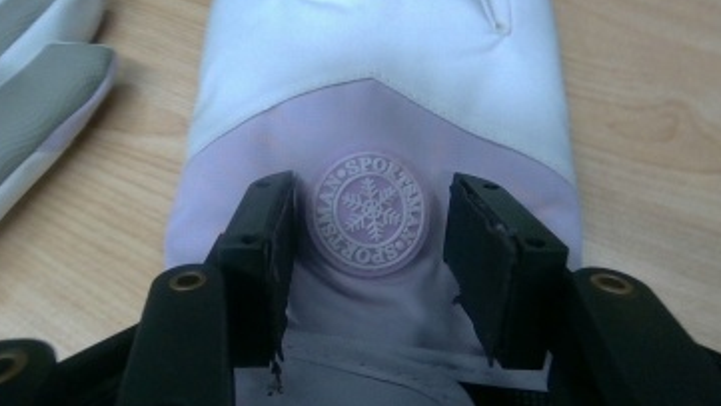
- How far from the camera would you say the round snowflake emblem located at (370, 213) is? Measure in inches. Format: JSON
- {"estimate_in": 3.7}
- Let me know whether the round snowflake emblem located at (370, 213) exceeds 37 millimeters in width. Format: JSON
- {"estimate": false}
